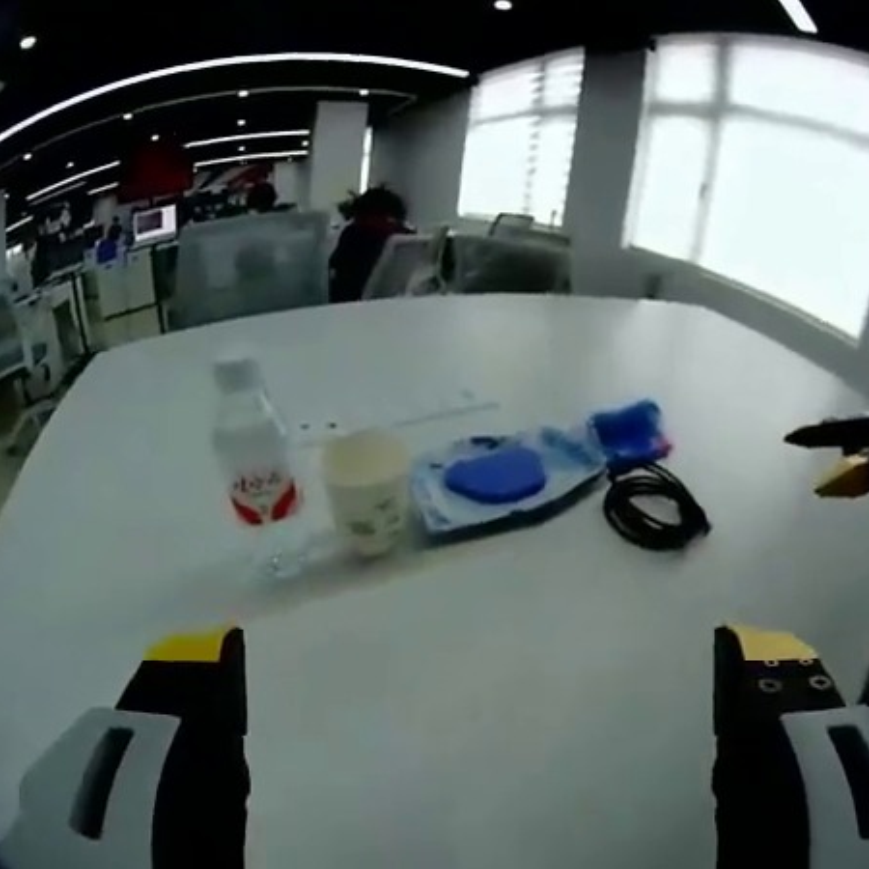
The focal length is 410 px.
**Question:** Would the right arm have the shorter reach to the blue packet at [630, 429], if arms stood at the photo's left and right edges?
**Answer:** yes

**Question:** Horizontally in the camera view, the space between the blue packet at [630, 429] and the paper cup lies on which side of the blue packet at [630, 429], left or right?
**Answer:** left

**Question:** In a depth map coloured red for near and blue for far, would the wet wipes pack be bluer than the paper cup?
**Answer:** yes

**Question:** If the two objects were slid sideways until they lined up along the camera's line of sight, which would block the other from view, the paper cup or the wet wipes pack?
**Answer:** the paper cup

